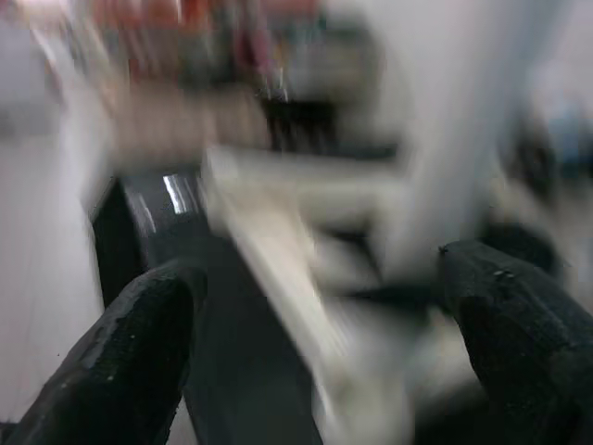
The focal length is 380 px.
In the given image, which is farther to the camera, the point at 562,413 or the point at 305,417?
the point at 305,417

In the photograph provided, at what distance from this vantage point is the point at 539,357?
0.064 m

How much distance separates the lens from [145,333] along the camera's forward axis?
6.7 cm

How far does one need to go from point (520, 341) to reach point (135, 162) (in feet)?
2.418

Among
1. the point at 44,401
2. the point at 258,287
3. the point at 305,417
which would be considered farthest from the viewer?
the point at 258,287

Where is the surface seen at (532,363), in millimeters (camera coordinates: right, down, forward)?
(40, 24, 65)

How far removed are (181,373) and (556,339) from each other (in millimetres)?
71

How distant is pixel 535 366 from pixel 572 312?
0.011m

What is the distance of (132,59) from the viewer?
117.3cm

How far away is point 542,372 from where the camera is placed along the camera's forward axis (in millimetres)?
63

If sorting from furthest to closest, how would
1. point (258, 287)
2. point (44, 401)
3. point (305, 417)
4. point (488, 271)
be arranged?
1. point (258, 287)
2. point (305, 417)
3. point (488, 271)
4. point (44, 401)

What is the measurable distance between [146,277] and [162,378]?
0.022 meters

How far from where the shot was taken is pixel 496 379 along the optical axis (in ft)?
0.243

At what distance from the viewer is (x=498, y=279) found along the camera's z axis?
7.6 cm

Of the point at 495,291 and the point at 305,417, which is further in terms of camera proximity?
the point at 305,417

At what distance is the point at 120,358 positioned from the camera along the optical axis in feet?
0.204

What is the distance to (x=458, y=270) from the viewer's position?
89 mm

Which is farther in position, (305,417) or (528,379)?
(305,417)

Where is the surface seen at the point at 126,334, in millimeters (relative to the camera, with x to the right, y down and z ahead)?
(-30, 19, 66)

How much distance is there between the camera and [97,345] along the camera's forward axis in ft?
0.210

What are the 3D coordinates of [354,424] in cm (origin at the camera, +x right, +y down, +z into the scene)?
(3.7, 13.4, 25.7)

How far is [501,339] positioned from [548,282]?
0.014 m
